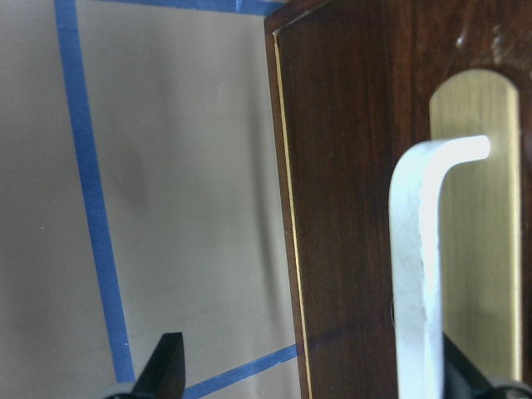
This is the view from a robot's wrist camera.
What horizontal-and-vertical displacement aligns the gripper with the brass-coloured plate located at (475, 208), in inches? 2 inches to the right, 2 inches up
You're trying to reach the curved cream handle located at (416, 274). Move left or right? right
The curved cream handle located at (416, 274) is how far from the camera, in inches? 5 inches
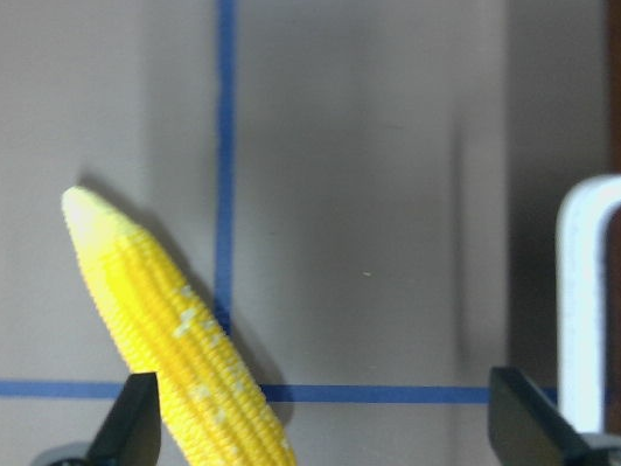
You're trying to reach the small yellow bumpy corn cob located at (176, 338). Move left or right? left
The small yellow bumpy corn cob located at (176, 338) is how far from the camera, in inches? 11 inches
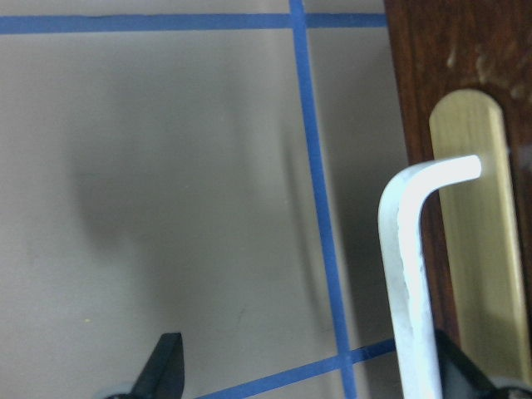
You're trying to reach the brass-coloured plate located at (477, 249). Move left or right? right
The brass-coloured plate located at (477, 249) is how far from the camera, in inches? 6 inches
